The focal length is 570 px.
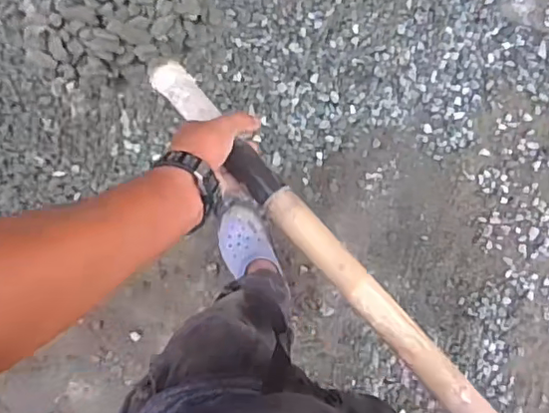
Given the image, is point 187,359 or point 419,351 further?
point 187,359

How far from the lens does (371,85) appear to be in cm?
141.1

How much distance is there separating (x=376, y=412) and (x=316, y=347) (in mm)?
659

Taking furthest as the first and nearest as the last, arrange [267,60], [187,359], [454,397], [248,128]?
[267,60] → [187,359] → [248,128] → [454,397]

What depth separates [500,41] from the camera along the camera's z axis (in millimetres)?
1431

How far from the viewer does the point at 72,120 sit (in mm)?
1337

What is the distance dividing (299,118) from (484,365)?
784mm

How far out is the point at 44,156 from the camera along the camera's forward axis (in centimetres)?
139.3

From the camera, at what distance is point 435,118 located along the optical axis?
4.735ft

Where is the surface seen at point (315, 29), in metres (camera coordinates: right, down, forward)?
(0.099, -0.415, 1.331)

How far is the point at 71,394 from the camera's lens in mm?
1437

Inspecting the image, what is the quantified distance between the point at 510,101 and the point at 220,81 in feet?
2.509

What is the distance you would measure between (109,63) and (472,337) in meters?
1.131

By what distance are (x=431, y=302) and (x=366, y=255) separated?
21.1 cm

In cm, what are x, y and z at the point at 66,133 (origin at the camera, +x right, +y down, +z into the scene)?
(-45.8, -16.5, 135.5)

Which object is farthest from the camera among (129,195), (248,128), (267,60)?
(267,60)

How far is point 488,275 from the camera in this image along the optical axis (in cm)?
142.5

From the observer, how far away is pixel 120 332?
4.776ft

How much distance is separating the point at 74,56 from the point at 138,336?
3.050ft

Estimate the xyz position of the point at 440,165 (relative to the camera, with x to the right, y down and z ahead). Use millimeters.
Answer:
(437, -109, 1442)

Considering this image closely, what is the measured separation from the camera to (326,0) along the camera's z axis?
1.313 m

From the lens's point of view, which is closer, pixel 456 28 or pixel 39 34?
pixel 39 34

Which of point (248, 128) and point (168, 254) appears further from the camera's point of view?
point (168, 254)
